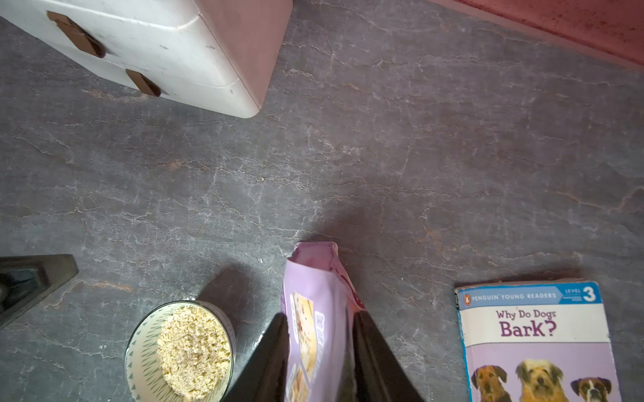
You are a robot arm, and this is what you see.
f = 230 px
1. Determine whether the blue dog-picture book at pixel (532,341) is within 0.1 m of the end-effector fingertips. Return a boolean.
False
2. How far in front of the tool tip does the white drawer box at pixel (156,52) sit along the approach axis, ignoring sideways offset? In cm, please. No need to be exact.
18 cm.
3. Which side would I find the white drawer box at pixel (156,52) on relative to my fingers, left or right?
Left.
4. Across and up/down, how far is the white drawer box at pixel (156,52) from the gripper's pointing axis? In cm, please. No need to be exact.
Left by 15 cm, up by 11 cm.
